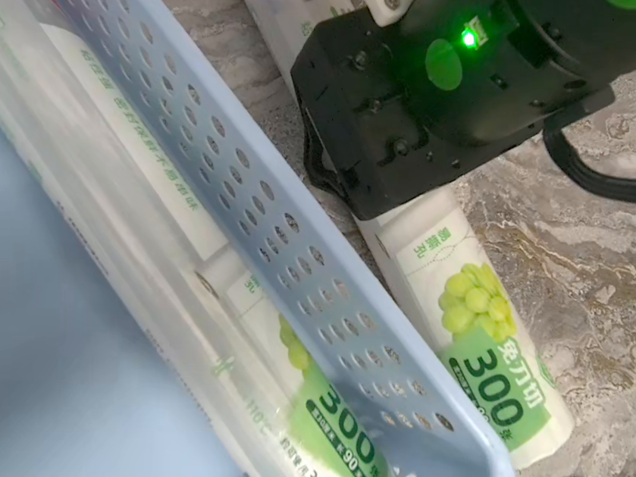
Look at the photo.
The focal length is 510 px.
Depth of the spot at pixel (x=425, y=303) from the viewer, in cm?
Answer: Roughly 22.9 cm.
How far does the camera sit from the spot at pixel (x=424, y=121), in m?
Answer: The camera is 0.195 m from the spot at pixel (x=424, y=121).
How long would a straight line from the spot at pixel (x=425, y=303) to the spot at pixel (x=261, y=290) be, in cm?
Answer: ~7.7 cm
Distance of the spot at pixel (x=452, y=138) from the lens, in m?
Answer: It's roughly 0.192 m from the lens.
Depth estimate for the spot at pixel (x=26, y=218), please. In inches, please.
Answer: Looks like 8.8 in.
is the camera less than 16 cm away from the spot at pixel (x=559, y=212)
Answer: Nope
